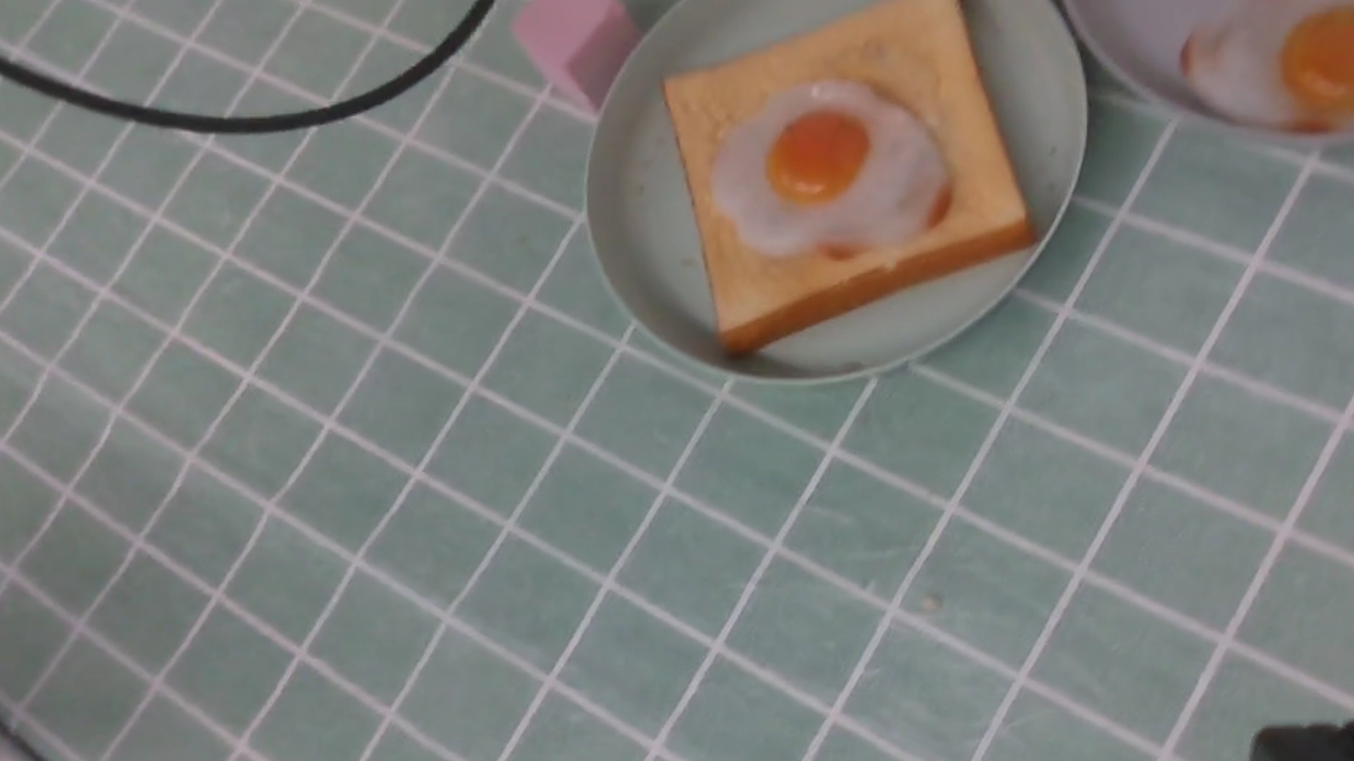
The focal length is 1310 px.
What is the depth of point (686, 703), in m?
0.45
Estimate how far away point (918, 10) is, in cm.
48.5
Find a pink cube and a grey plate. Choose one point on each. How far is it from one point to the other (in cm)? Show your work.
Pink cube: at (574, 29), depth ≈ 51.3 cm
Grey plate: at (684, 47), depth ≈ 52.2 cm
Offset across the image ≈ 4.2 cm
Depth offset = 52.2 - 51.3 = 0.9 cm
Total distance = √(offset across the image² + depth offset²) = √(4.2² + 0.9²) = 4.3 cm
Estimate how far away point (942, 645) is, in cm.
42.8
